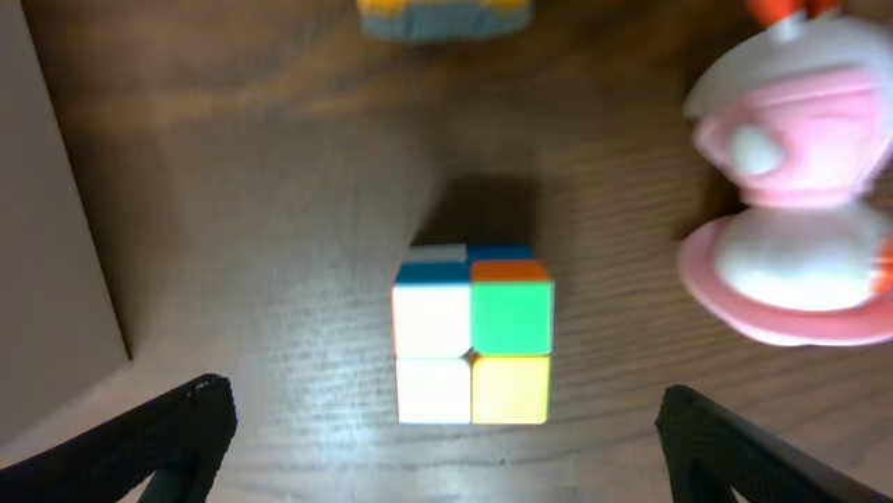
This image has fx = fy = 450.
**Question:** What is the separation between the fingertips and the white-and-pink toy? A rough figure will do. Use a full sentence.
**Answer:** The Euclidean distance from the gripper fingertips to the white-and-pink toy is 12 cm.

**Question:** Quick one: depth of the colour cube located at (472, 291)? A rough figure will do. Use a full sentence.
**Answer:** In this image, the depth of the colour cube is roughly 14 cm.

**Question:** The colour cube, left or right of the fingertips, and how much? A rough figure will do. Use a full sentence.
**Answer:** The arm's lateral step to align the jaws with the colour cube is 1 cm to the right.

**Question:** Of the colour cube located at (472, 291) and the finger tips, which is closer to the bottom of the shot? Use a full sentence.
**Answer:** The finger tips are closer to the bottom edge than the colour cube located at (472, 291).

